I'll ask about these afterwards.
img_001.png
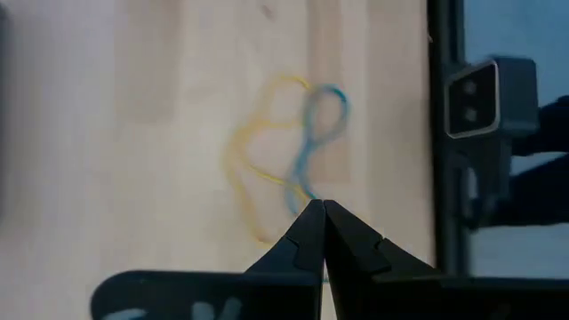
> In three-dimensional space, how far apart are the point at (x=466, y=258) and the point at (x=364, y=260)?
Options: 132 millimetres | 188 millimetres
188 millimetres
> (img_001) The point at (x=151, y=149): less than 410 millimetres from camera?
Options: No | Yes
Yes
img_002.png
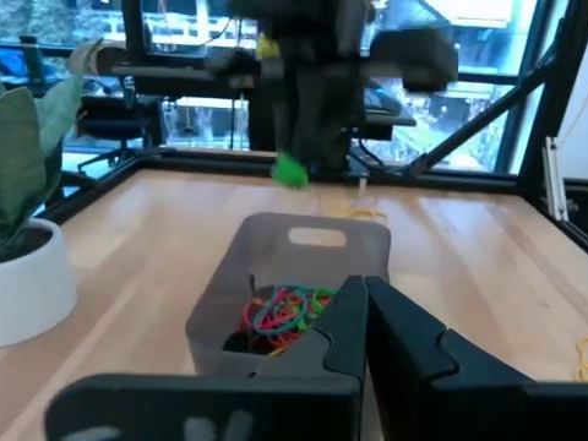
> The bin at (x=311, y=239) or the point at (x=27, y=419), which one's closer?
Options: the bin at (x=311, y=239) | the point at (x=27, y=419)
the point at (x=27, y=419)
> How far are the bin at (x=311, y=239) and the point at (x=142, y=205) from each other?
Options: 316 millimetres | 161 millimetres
316 millimetres
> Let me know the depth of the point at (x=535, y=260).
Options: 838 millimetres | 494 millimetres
494 millimetres
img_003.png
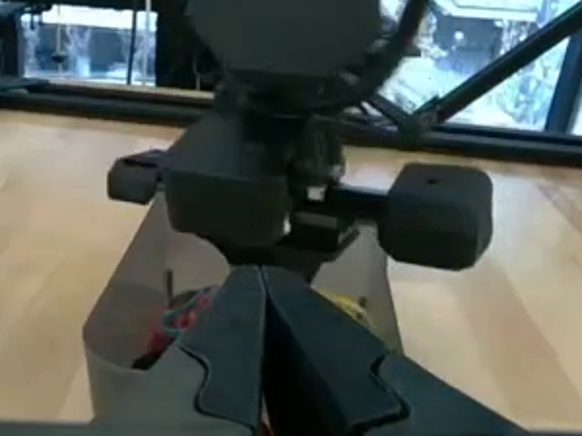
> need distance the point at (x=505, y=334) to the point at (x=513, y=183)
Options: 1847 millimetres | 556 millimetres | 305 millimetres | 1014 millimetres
305 millimetres
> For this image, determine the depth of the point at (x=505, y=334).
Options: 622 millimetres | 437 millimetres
437 millimetres
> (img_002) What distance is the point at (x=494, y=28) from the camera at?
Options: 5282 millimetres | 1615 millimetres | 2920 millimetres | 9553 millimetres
2920 millimetres
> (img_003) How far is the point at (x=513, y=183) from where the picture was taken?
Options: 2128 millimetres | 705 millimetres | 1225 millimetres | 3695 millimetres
705 millimetres
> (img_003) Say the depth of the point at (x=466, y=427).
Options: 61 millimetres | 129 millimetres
61 millimetres
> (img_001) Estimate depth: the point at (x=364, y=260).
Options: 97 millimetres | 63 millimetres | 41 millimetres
63 millimetres
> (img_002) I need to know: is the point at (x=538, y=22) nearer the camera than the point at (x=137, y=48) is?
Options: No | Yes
No
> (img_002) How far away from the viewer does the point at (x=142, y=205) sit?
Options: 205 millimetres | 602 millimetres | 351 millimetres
602 millimetres
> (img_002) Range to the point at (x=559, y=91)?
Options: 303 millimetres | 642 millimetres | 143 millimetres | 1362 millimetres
642 millimetres
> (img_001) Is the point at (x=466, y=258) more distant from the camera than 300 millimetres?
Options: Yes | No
No
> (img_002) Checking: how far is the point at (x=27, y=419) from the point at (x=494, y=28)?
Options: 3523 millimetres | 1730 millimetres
3523 millimetres
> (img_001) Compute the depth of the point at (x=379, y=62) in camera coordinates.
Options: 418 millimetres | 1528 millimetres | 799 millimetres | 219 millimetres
219 millimetres
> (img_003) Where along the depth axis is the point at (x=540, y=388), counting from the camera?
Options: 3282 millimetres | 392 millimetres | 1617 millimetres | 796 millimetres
392 millimetres
